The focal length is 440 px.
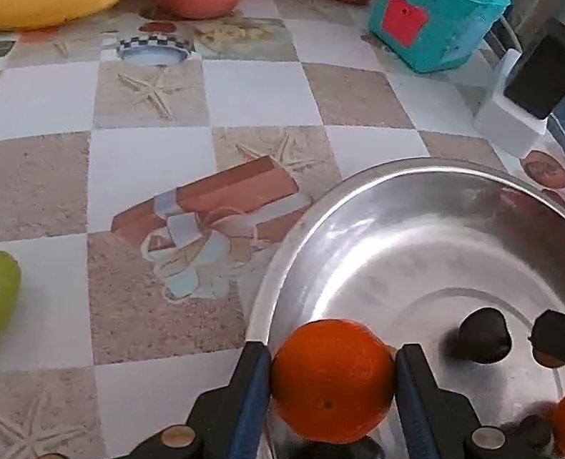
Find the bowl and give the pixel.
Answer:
(391, 193)

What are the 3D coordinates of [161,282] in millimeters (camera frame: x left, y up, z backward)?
(53, -23, -186)

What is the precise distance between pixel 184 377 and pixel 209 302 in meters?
0.035

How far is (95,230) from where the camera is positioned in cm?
19.1

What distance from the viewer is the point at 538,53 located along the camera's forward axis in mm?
243

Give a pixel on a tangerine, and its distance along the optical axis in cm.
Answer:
(333, 379), 10.9 cm

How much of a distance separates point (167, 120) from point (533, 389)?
24.6 centimetres

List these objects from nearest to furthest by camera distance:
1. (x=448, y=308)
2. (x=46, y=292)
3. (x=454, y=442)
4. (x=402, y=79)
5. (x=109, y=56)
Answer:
(x=454, y=442)
(x=46, y=292)
(x=448, y=308)
(x=109, y=56)
(x=402, y=79)

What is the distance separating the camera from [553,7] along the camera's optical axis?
340 mm

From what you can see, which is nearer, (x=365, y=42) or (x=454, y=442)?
(x=454, y=442)

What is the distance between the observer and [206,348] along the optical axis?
176 millimetres

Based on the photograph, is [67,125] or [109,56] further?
[109,56]

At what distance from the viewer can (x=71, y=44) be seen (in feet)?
0.831

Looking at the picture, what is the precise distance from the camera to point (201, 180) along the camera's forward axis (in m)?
0.218

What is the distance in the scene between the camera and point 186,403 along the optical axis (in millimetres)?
162

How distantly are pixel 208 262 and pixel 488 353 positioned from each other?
13.6 centimetres

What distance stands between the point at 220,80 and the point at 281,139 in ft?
0.194

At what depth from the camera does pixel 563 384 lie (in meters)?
0.197

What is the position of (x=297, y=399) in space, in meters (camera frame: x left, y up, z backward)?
(-0.003, -0.045, -0.111)
